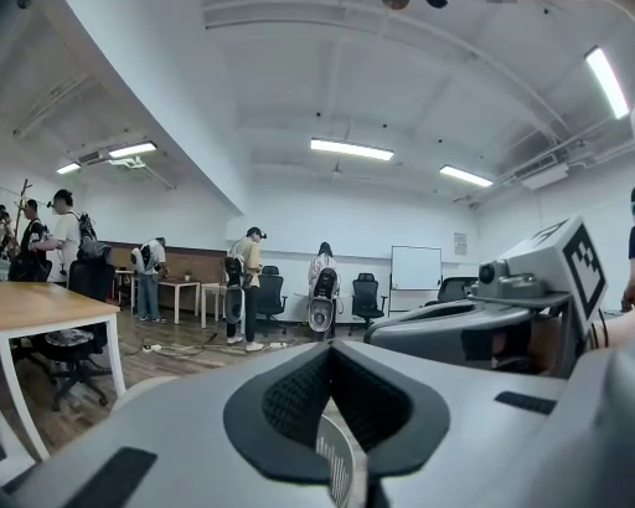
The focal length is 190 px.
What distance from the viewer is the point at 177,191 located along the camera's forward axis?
10.879 feet

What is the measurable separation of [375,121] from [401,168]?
1257 millimetres

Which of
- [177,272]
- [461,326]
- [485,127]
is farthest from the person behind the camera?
[177,272]

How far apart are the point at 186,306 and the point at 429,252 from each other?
4.86m

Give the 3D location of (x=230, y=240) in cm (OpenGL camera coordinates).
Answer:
(-161.0, 25.2, -329.1)

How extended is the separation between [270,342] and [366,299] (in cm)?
183.9

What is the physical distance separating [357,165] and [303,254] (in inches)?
78.93

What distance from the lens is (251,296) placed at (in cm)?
217.4

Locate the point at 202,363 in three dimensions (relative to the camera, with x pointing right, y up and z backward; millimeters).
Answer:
(-1173, -1096, -1581)

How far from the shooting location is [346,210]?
3623 mm

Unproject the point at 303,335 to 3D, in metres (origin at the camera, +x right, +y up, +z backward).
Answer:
(-0.217, -1.199, -2.601)

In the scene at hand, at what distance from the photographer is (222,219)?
131.62 inches

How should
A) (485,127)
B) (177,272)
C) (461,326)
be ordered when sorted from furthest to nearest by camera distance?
(177,272), (485,127), (461,326)

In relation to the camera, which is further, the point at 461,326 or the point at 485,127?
the point at 485,127

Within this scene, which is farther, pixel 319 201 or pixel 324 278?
pixel 319 201

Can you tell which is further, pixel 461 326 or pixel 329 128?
pixel 329 128

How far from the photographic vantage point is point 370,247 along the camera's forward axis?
3582mm

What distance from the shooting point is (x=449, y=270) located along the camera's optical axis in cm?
373.5

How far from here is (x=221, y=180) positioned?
2231 mm

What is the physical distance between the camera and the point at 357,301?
10.767 feet

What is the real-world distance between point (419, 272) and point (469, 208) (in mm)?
2599

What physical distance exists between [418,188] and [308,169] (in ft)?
7.93

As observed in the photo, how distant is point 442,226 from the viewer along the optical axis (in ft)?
12.52
